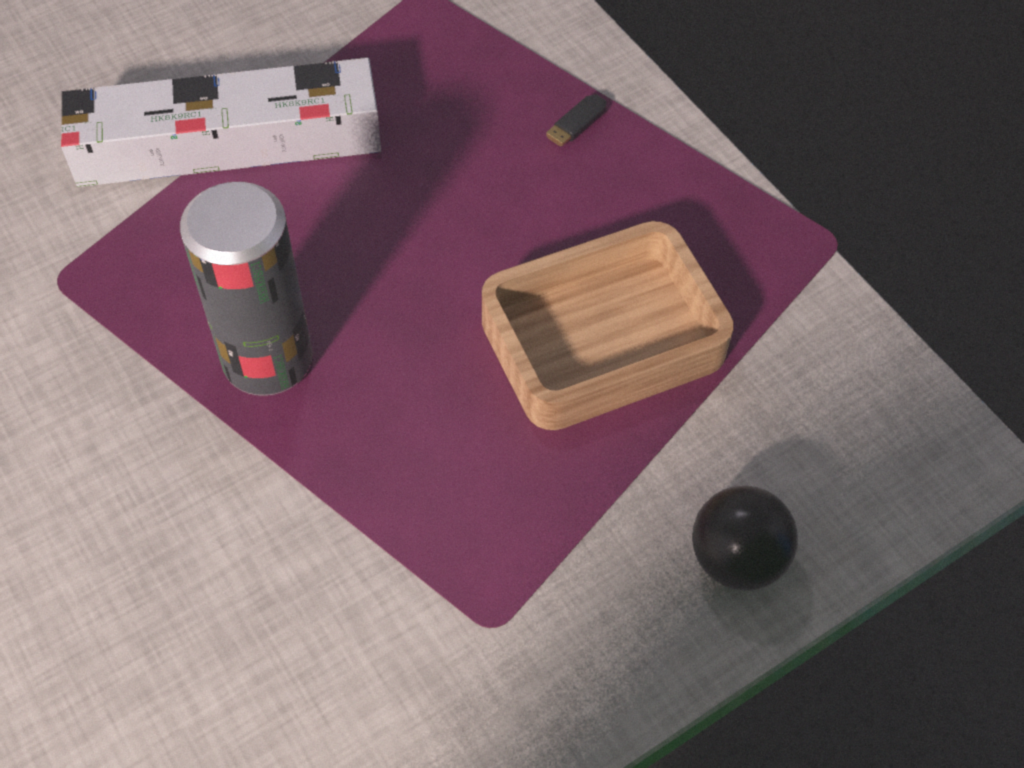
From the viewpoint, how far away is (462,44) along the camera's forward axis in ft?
3.069

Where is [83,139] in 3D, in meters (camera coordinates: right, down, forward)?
(-0.264, -0.151, 0.832)

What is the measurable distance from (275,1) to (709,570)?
20.61 inches

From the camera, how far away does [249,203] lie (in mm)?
687

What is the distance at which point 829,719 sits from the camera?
134.1 cm

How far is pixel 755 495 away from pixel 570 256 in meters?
0.192

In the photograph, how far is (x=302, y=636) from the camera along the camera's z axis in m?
0.708

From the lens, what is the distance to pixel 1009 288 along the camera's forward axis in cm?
162.4

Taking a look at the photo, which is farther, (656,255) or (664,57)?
(664,57)

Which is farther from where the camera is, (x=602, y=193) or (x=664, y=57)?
(x=664, y=57)

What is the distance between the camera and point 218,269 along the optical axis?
676 mm

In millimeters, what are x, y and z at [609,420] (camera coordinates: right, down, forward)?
(56, 21, 778)

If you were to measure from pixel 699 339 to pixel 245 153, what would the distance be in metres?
0.312

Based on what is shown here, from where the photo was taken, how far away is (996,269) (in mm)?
1639

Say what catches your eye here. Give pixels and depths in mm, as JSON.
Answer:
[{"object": "tray", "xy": [604, 324], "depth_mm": 810}, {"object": "box", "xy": [219, 122], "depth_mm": 841}]

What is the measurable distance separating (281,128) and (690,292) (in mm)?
276

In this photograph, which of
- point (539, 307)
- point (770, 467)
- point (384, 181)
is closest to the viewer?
point (770, 467)

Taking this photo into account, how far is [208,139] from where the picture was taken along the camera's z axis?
0.845 meters
